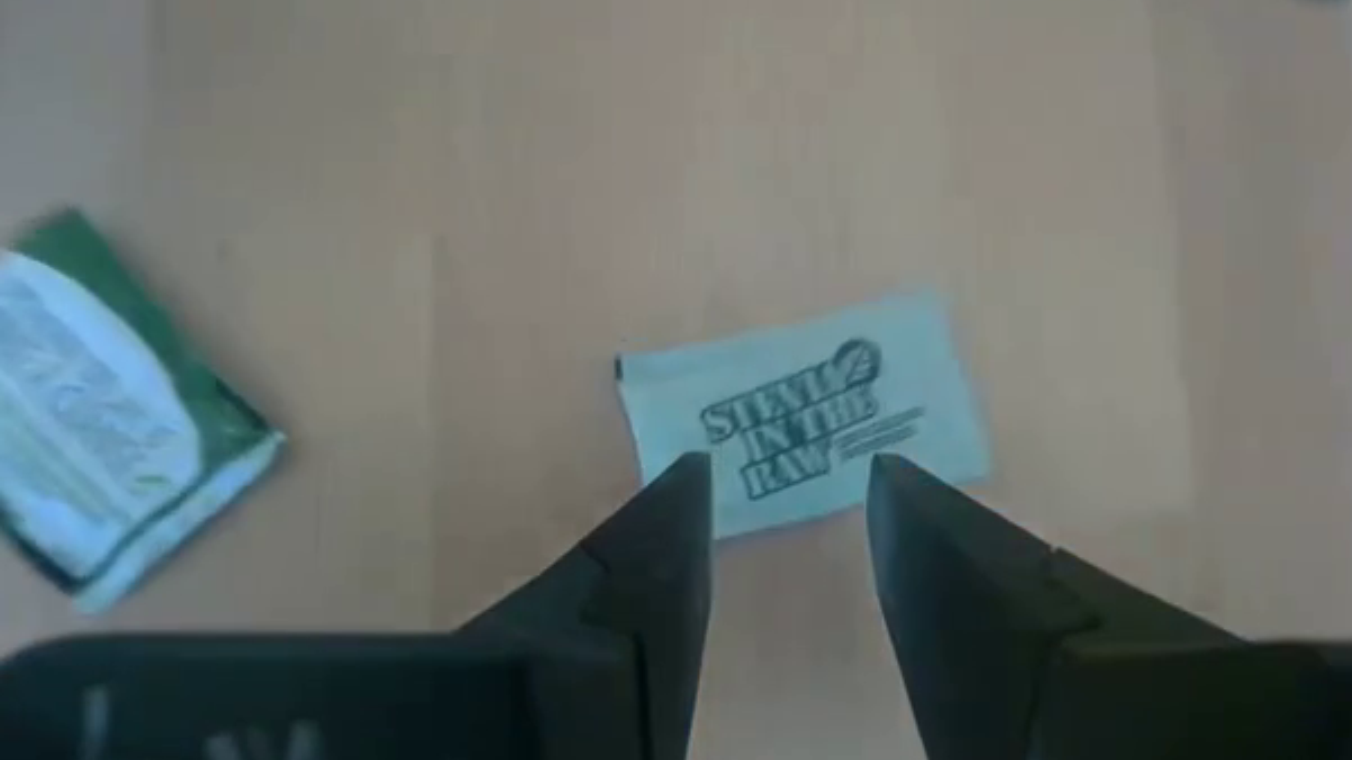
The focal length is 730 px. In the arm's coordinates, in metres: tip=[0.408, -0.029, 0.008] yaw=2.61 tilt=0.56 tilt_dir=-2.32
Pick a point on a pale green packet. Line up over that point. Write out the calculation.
Pale green packet: pixel (804, 417)
Where the gripper would land: (774, 510)
Gap right in the image ≈ 0.005 m
Gap up in the image ≈ 0.015 m
Image right, in the arm's axes = (cos(yaw), sin(yaw)) = (cos(2.61), sin(2.61)) = (-0.862, 0.507)
Image up, in the arm's axes = (-sin(yaw), cos(yaw)) = (-0.507, -0.862)
Move = gap right × image right + gap up × image up = 0.005 × (-0.862, 0.507) + 0.015 × (-0.507, -0.862) = (-0.012, -0.010) m
Goal = tip + move = (0.408, -0.029) + (-0.012, -0.010) = (0.396, -0.039) m
Length of the move = √((-0.012)² + (-0.010)²) = 0.016 m
Lined up before moving (within 0.02 m)? 0.016 < 0.02, so yes
